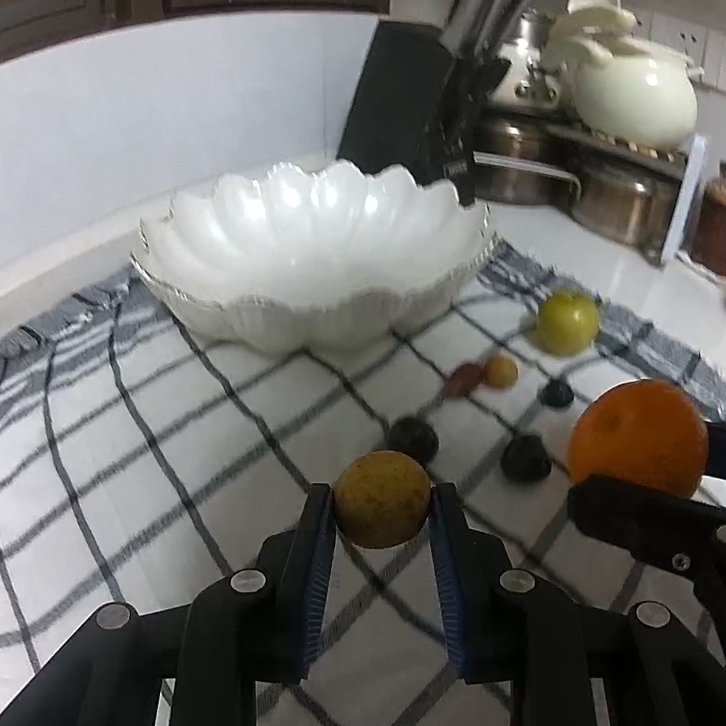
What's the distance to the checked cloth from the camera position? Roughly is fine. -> Seen from the camera, the checked cloth lies at a depth of 24 cm.
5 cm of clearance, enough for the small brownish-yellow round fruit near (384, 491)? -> yes
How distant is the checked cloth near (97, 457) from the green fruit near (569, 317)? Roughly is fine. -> The direct distance between the green fruit near (569, 317) and the checked cloth near (97, 457) works out to 32 cm.
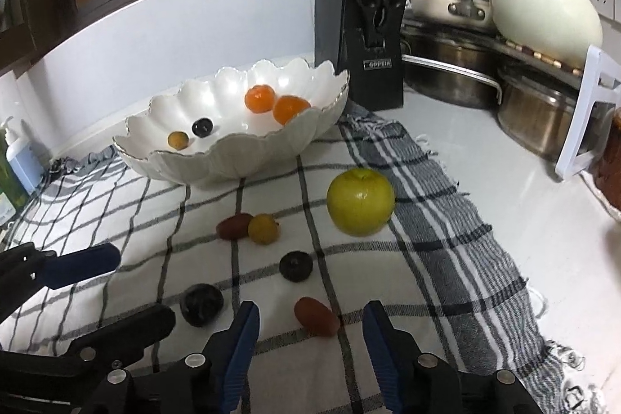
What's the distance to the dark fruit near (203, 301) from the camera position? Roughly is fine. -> Seen from the camera, the dark fruit near (203, 301) lies at a depth of 16 cm.
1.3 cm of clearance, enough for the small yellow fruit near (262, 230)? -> no
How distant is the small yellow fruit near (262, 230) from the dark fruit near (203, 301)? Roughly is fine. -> The direct distance between the dark fruit near (203, 301) and the small yellow fruit near (262, 230) works out to 7 cm.
